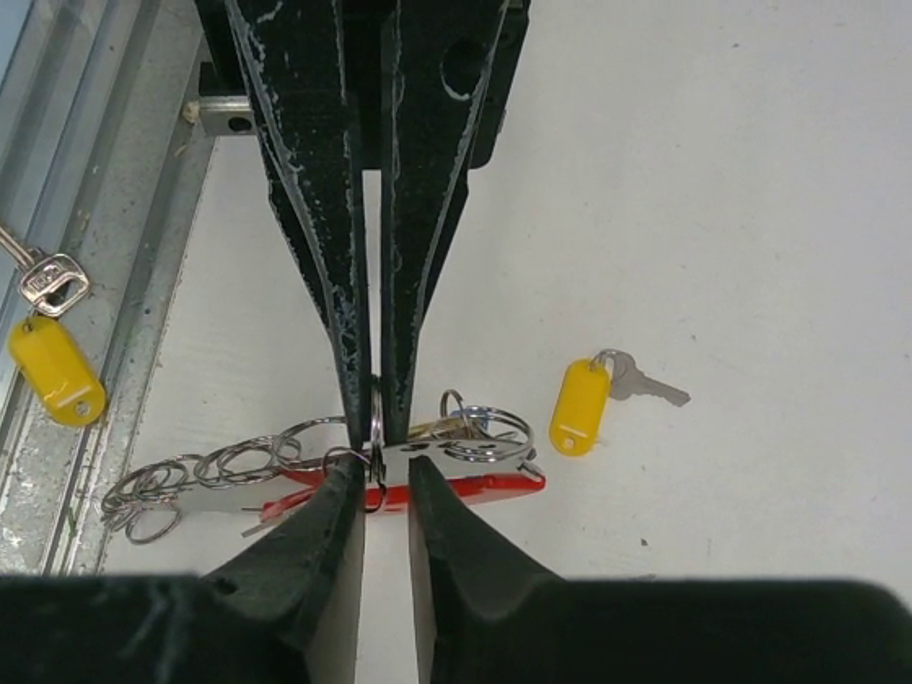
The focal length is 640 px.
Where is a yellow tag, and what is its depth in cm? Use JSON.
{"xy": [588, 381], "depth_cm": 30.0}
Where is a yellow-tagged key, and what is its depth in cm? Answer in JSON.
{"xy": [49, 359], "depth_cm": 24.8}
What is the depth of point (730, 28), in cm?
38.0
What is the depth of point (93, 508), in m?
0.245
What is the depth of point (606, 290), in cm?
32.1
